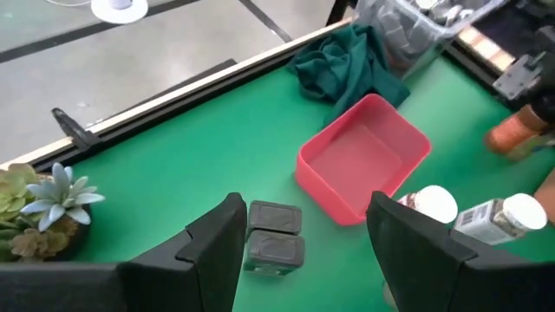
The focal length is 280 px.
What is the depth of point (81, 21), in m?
1.62
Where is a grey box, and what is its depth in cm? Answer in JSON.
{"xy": [274, 217], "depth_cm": 30.3}
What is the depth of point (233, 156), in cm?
42.2
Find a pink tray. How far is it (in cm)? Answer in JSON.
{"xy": [359, 159], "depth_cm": 46.0}
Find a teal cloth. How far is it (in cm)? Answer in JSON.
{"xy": [340, 68], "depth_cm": 46.4}
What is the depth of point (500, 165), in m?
0.52
